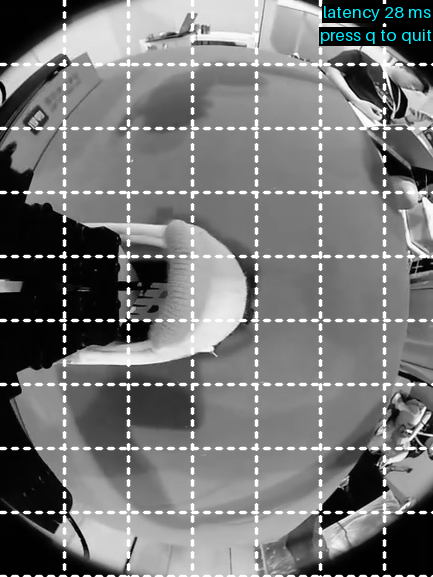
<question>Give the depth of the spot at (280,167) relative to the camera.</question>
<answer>177 mm</answer>
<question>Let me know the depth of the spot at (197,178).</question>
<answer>176 mm</answer>
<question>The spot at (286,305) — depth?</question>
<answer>167 mm</answer>
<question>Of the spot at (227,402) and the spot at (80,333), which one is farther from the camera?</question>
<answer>The spot at (227,402)</answer>
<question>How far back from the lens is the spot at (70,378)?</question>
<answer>161 mm</answer>
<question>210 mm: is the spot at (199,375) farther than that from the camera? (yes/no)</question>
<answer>No</answer>
